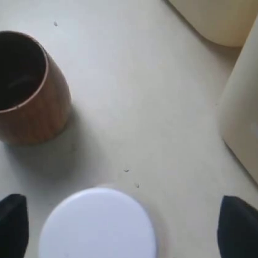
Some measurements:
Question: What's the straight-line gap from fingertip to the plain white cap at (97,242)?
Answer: Looks like 2.5 cm.

